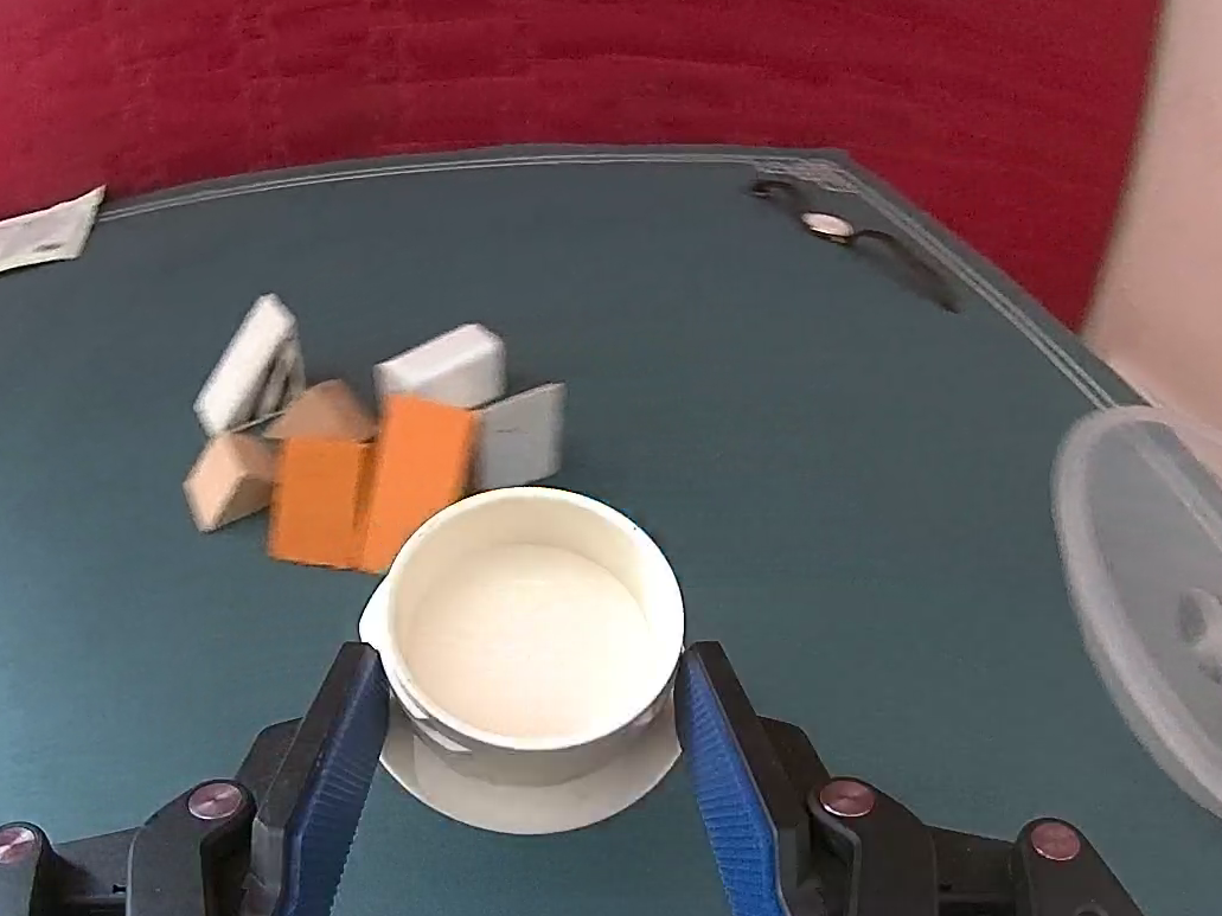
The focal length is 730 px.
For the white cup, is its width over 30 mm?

yes

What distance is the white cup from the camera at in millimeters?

128 mm

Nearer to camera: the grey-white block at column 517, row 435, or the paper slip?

the grey-white block

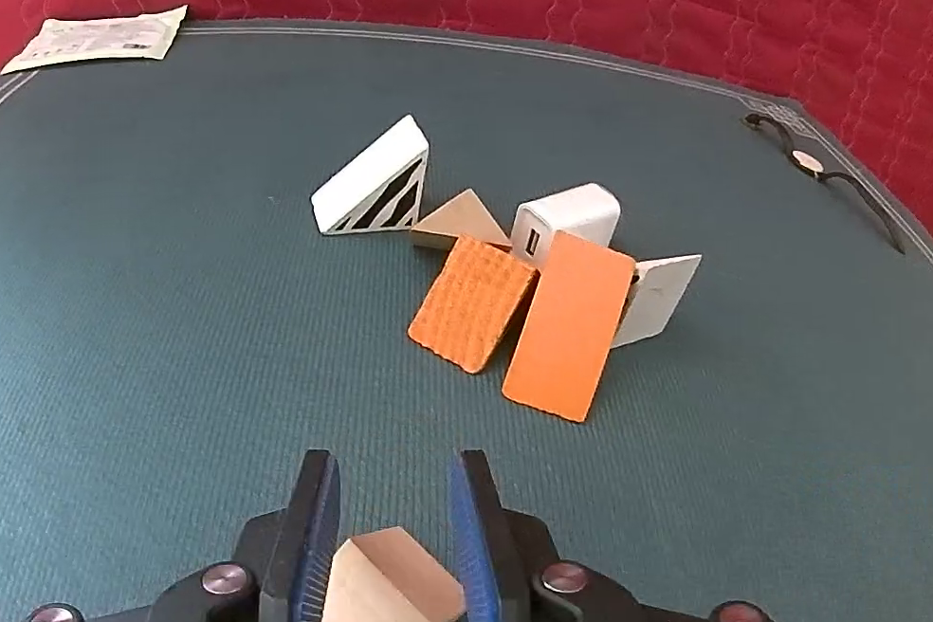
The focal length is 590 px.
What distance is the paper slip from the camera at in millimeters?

404 mm

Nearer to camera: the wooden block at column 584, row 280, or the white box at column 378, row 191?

the wooden block

